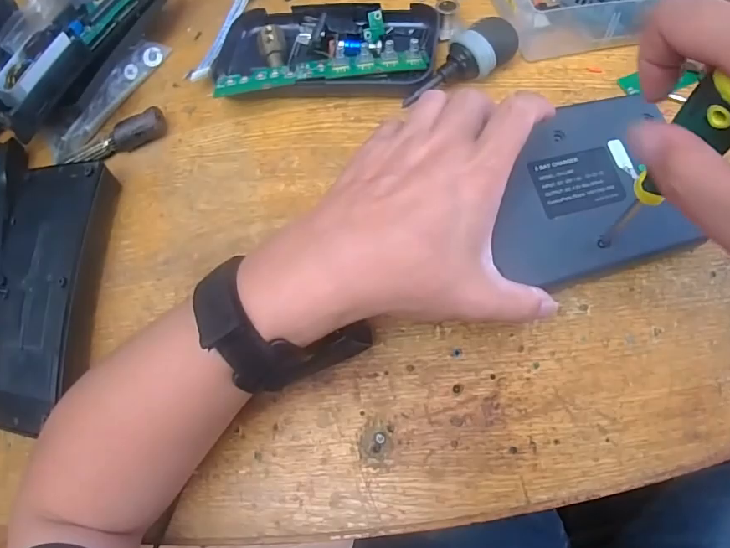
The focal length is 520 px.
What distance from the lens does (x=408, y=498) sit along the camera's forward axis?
27.4cm

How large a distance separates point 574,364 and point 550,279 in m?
0.054

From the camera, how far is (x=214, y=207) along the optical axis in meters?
0.348

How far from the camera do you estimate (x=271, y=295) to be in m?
0.217

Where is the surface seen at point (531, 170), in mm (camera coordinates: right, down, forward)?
(97, -62, 292)

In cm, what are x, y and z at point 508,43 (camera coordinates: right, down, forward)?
(9.3, -16.3, 32.9)

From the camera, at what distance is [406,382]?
0.296 m

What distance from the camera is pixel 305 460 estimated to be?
0.952 ft

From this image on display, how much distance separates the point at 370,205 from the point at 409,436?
13.5 cm

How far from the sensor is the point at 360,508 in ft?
0.909

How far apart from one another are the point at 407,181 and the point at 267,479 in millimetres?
190

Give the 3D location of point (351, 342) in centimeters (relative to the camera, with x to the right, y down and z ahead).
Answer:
(-0.7, 3.5, 26.8)

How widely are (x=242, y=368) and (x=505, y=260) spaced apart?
0.510 ft

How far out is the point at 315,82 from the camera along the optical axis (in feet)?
1.146

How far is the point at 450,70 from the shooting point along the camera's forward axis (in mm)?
332

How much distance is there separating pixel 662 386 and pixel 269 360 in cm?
22.6

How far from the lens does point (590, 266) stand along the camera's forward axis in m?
0.275
